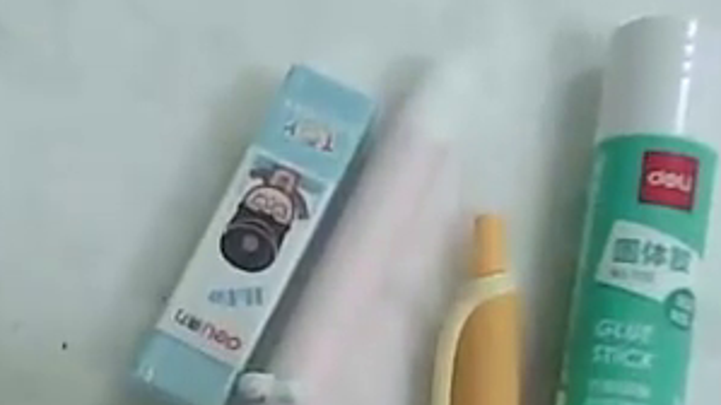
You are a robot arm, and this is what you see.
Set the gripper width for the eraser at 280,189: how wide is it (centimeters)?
1.5 cm

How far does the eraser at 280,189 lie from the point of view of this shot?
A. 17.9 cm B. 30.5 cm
A.

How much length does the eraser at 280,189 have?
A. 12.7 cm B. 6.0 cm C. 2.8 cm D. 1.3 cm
B.

